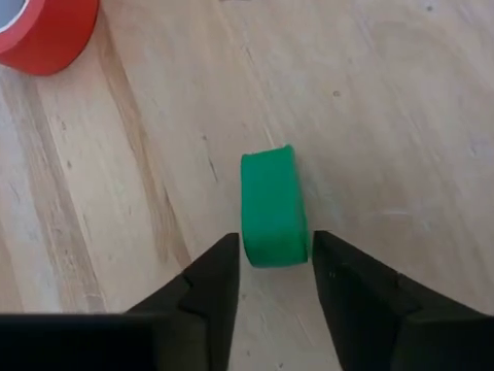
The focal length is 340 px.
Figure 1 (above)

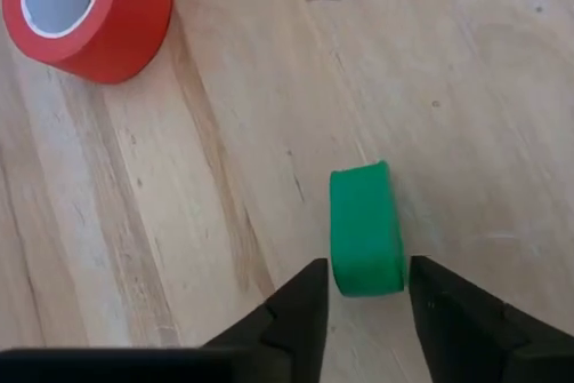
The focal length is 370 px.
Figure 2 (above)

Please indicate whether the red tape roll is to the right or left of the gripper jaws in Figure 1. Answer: left
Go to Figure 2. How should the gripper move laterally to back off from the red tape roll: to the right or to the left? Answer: right
